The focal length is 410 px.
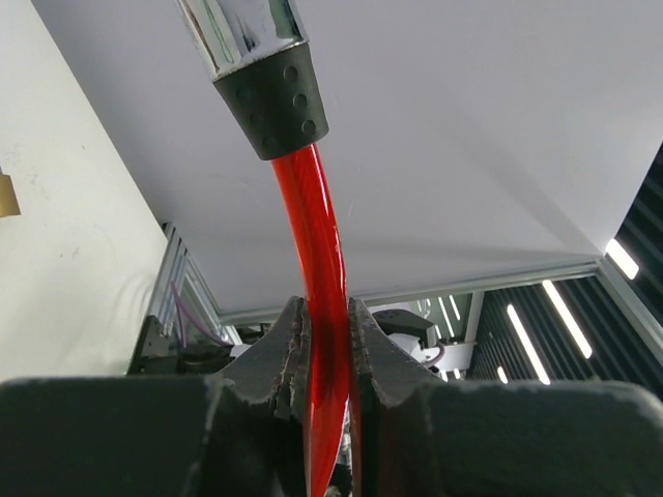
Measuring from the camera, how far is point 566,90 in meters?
0.646

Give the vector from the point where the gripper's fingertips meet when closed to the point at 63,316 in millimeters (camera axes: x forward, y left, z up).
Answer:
(298, 299, -53)

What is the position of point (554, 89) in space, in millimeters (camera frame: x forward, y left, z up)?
(643, -357, 261)

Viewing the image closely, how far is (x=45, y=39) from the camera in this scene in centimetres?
48.6

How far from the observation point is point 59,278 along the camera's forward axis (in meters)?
0.451

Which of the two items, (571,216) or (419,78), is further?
(571,216)

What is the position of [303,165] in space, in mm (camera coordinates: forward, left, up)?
(101, 7, 22)

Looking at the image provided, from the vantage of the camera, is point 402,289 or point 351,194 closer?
point 351,194

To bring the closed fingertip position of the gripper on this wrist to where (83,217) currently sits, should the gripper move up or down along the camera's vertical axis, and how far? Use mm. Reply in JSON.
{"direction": "up", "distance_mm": 62}

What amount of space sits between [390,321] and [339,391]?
417 millimetres

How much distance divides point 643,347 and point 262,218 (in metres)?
2.710

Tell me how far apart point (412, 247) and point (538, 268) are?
32.4 cm

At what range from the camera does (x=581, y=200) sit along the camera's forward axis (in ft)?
2.654

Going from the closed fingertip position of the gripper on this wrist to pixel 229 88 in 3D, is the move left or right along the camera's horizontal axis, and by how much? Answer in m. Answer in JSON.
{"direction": "left", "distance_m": 0.023}

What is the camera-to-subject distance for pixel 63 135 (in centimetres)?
49.4

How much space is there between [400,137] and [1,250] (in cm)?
55.8

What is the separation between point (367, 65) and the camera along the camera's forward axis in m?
0.599

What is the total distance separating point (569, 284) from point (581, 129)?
2851mm

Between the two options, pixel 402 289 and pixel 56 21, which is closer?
pixel 56 21

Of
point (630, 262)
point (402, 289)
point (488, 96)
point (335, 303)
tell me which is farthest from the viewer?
point (630, 262)

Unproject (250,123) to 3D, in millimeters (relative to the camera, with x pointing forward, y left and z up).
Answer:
(96, 19, 30)

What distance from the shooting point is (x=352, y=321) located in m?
0.117

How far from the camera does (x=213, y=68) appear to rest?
90 mm

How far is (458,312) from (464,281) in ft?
14.631

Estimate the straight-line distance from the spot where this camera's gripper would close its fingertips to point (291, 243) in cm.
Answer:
69.0

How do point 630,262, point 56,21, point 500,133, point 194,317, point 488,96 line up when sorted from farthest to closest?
1. point 630,262
2. point 194,317
3. point 500,133
4. point 488,96
5. point 56,21

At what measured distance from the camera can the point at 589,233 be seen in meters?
0.878
